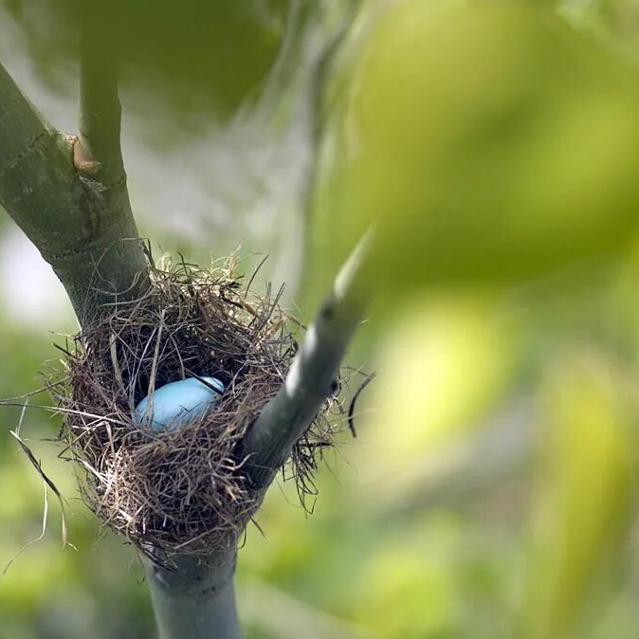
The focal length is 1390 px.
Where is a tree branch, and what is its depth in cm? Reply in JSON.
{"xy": [307, 373], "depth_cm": 45.7}
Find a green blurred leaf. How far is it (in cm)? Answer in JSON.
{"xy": [490, 141], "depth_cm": 21.5}
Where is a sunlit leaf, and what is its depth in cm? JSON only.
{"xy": [576, 506], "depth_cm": 23.6}
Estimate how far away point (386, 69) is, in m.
0.220
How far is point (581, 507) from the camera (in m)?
0.235
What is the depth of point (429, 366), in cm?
25.0
